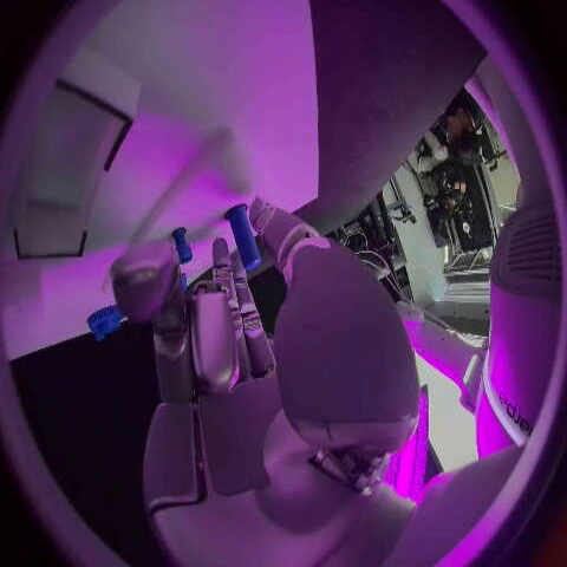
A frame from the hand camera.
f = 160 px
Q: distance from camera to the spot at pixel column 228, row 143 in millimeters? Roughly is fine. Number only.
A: 71
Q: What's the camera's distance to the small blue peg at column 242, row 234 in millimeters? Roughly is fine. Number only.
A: 122
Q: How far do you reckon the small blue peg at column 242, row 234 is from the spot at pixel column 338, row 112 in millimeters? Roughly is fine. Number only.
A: 104
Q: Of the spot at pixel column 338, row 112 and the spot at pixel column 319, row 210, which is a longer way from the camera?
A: spot at pixel column 319, row 210
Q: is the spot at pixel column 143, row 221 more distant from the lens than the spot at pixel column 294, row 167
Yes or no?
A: no
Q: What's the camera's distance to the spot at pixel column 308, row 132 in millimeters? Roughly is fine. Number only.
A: 92
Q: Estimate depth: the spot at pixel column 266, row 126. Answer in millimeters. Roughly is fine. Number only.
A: 74
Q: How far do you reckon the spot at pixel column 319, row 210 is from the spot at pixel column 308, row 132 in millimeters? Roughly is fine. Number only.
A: 196
